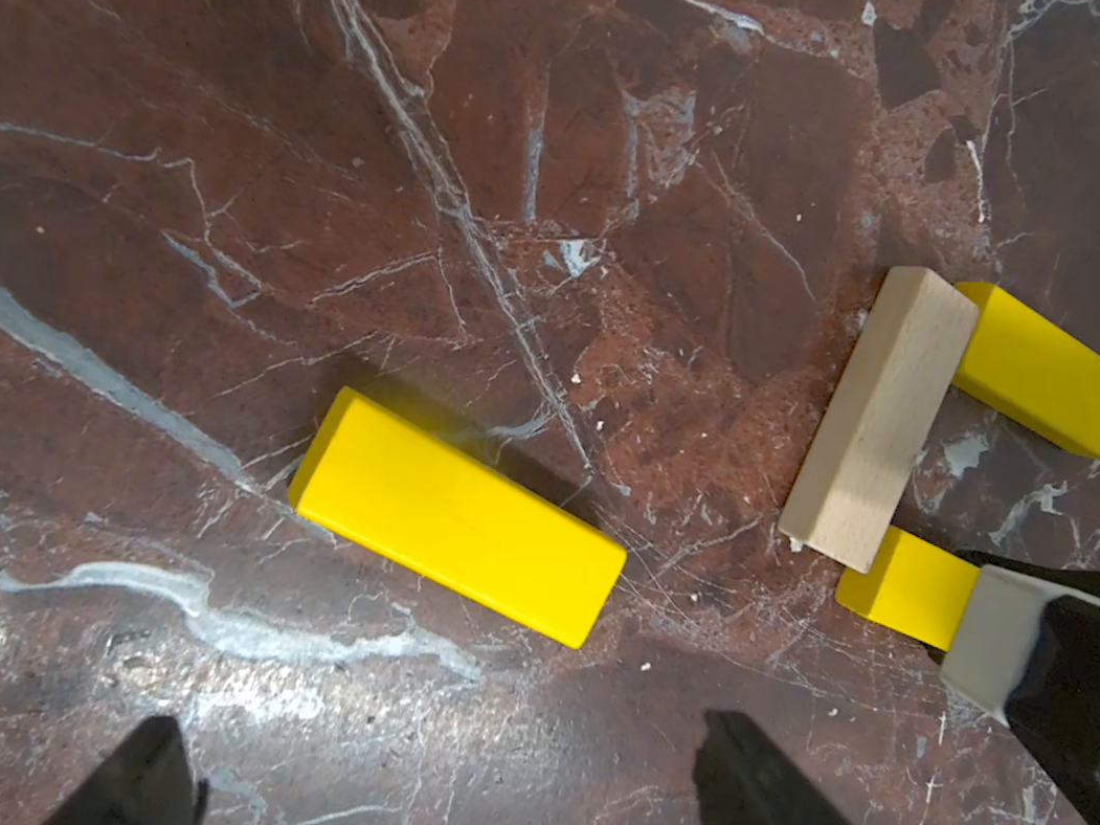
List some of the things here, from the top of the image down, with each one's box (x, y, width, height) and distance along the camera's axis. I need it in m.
1. light wooden block: [778, 267, 202, 306], 0.221 m
2. yellow rectangular block: [289, 388, 338, 260], 0.171 m

